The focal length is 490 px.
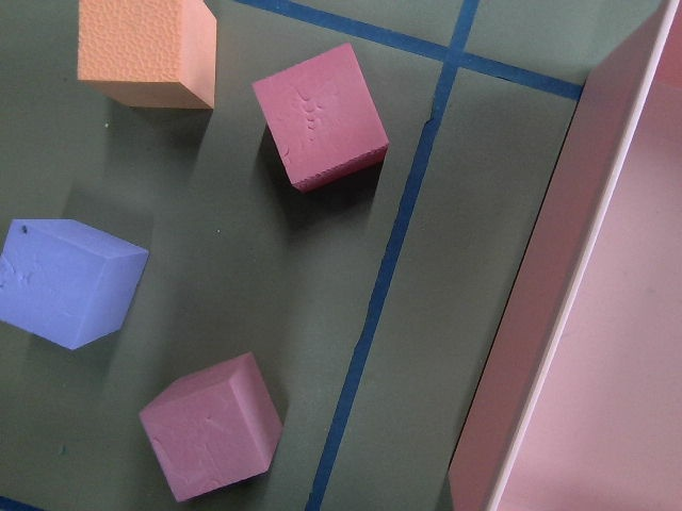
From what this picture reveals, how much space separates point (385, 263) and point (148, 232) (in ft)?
0.543

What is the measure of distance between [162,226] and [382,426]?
20.7 cm

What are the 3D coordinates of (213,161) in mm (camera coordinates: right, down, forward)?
(-88, -64, 338)

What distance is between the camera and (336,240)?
1.108ft

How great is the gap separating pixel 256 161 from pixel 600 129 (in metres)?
0.210

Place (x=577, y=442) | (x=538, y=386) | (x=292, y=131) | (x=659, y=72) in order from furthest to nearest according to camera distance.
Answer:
(x=577, y=442) > (x=659, y=72) > (x=292, y=131) > (x=538, y=386)

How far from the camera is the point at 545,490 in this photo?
1.119ft

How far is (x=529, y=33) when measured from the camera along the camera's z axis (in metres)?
0.324

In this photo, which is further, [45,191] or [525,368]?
[45,191]

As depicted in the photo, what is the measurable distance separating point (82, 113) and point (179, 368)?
0.190 m

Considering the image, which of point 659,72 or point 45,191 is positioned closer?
point 659,72

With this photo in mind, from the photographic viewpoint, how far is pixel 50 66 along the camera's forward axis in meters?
0.339

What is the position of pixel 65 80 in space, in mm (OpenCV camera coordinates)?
(-191, -120, 339)

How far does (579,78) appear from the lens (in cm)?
32.4

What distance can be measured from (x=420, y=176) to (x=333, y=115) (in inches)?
3.35

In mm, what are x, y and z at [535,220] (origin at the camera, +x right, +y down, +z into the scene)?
(130, -22, 331)

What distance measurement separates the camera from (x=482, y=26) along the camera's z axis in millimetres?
325

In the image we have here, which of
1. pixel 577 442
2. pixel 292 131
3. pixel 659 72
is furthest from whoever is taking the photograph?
pixel 577 442

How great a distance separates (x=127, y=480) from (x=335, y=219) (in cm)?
24.1

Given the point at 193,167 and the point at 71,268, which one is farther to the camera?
the point at 193,167

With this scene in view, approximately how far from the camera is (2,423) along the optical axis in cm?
35.6

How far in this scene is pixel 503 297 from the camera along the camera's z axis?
13.19 inches

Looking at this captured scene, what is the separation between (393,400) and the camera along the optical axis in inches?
13.50
